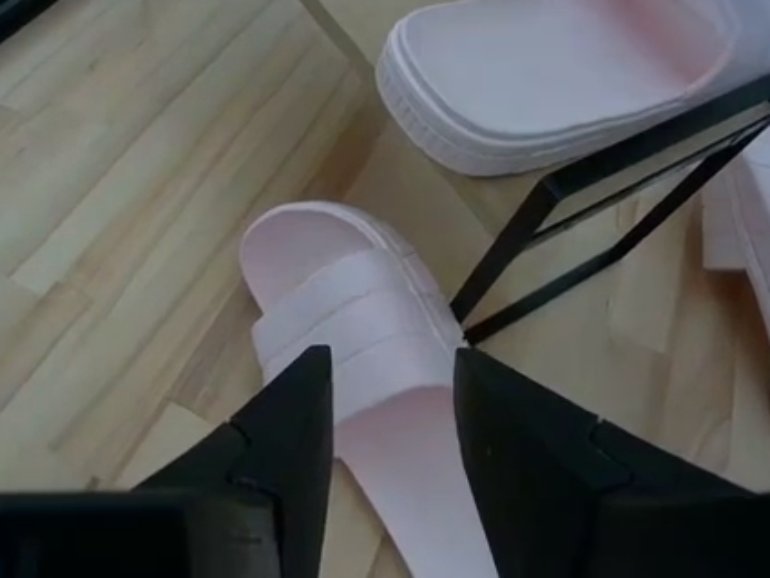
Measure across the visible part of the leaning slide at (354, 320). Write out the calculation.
Real size ≈ 17.9 cm
Opposite edges: (335, 203), (392, 539)
Apparent size = √((392 − 335)² + (539 − 203)²) = 341 px
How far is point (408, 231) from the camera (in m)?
0.416
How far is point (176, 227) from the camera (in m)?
0.385
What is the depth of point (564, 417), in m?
0.076
